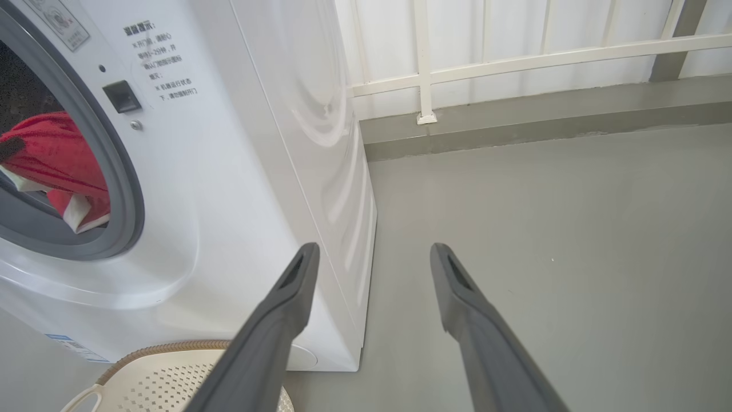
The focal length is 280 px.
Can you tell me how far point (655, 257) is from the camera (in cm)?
53.9

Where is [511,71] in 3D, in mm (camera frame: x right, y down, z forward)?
(527, -574, 994)

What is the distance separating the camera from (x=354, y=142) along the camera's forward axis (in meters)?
0.591

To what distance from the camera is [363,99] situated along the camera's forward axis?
1181 millimetres

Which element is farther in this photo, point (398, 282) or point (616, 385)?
point (398, 282)

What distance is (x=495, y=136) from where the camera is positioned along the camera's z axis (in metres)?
0.998

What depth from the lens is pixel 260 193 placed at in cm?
24.0

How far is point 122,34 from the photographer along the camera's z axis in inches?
6.60

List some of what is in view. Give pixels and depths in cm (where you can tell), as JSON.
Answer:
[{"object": "white railing", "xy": [514, 65], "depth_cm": 97.6}, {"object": "clothes", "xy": [51, 154]}]

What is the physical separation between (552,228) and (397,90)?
2.668 ft

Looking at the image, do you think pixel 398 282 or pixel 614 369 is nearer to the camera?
pixel 614 369

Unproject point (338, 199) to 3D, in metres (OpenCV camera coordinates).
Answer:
(-0.042, -0.047, 0.433)

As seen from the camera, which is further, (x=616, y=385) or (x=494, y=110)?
(x=494, y=110)

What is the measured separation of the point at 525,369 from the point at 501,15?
120.5 cm

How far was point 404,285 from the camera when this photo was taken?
2.040 feet

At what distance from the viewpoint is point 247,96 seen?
21.0cm

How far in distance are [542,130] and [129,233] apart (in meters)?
1.149

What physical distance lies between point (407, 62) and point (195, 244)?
1045mm
